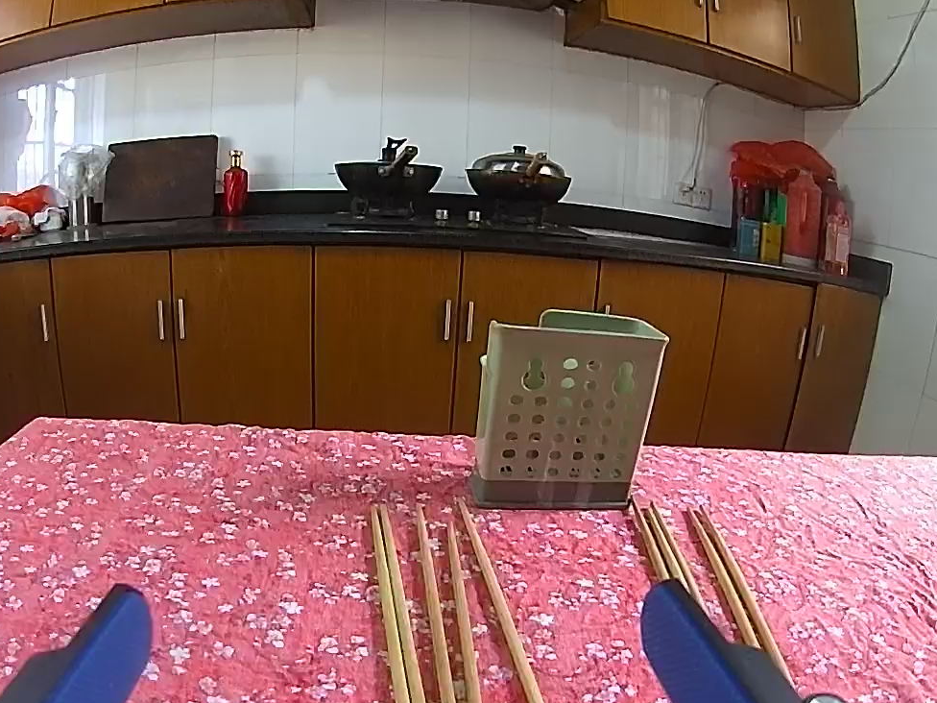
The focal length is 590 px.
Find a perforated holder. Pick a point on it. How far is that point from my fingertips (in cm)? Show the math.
Where the fingertips would meet: pixel (399, 580), depth ~ 13.1 cm
Perforated holder: pixel (562, 415), depth ~ 42.2 cm
Forward = object depth - fingertip depth = 42.2 - 13.1 = 29.1 cm
Right of the fingertips ~ 11.9 cm
Down from the fingertips ~ -4.3 cm
Distance = sqrt(forward**2 + right**2 + down**2) = sqrt(29.1**2 + 11.9**2 + (-4.3)**2) = 31.7 cm
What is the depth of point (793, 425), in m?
1.698
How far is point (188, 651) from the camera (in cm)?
28.7
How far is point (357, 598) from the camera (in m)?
0.343
